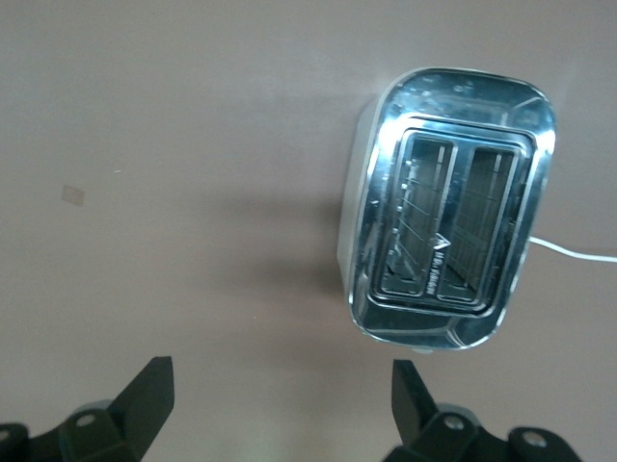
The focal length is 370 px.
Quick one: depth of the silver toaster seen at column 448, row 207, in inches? 12.7 in
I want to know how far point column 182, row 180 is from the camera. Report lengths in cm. 50.2 cm
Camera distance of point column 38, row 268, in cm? 53.6 cm
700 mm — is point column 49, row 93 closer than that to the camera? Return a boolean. true
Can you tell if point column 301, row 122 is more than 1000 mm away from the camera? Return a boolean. false
